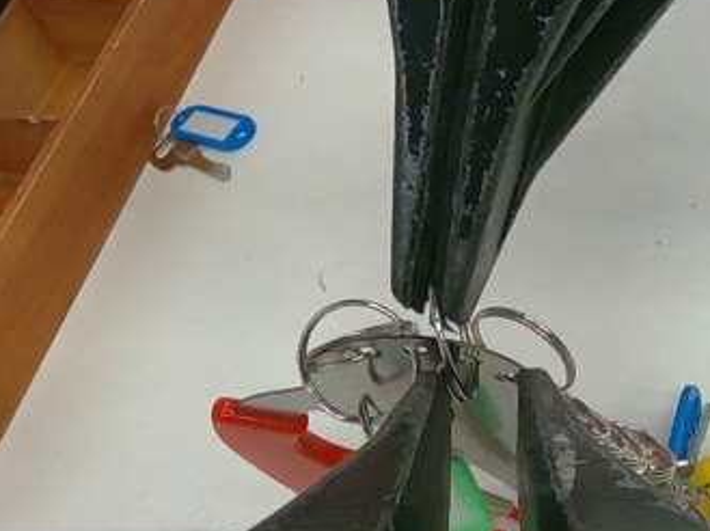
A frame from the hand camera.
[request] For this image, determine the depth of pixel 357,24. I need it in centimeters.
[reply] 43.8 cm
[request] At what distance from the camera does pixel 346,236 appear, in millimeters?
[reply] 362 mm
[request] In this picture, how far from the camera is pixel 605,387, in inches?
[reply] 11.0 in
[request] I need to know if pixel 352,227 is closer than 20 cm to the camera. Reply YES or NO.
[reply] NO
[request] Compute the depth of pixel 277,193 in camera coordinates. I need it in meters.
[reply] 0.392 m
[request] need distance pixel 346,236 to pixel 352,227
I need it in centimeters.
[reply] 0.5 cm
